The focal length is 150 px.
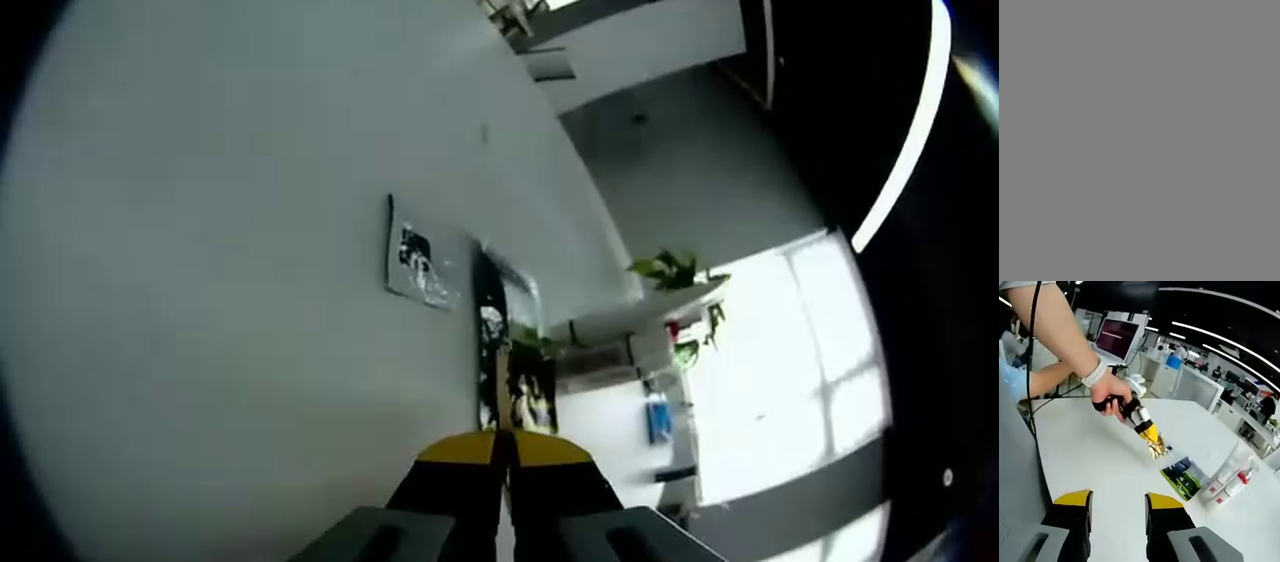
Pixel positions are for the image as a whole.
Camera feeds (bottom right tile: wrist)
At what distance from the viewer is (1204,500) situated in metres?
0.323

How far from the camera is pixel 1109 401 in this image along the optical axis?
0.344m

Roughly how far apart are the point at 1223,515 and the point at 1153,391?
304.8 cm

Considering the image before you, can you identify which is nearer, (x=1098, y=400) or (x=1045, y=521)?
(x=1045, y=521)

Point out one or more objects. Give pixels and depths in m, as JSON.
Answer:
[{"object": "white table", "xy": [1093, 452], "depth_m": 0.354}, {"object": "green packet", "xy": [1183, 477], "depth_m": 0.388}]

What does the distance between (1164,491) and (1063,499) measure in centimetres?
30.1

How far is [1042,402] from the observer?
43.8cm

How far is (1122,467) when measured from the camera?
13.80 inches

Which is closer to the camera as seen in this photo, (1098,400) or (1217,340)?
(1098,400)

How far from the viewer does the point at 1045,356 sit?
132.3 centimetres

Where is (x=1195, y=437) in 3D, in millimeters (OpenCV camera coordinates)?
(254, 69, 637)

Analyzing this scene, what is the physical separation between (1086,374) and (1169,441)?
1.205 feet

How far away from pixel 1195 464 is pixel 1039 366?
5.854ft

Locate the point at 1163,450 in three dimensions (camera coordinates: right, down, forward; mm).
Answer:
(66, 78, 393)

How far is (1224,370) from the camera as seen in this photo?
462.5 cm

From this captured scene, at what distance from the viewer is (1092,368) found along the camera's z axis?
27.9 centimetres

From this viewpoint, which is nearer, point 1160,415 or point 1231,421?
point 1160,415

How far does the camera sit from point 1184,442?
56.1cm
